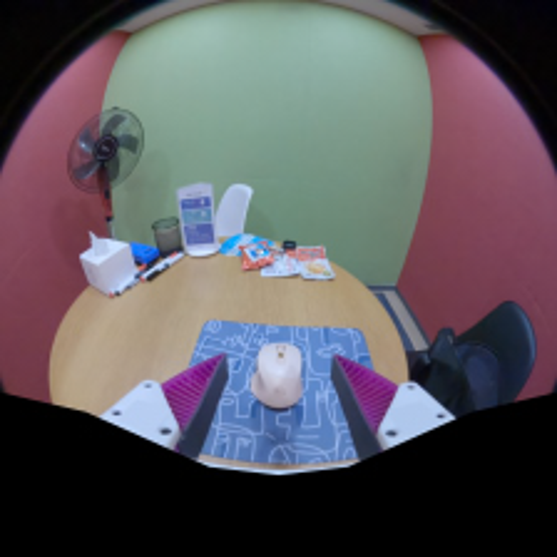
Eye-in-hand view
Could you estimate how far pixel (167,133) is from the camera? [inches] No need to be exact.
38 in.
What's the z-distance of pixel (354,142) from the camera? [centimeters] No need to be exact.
109 cm.
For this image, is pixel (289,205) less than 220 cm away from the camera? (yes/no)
Yes.
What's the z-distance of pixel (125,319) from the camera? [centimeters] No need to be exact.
37 cm.
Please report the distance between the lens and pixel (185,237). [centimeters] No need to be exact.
57 cm.
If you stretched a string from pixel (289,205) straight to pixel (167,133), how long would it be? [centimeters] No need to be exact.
92 cm.
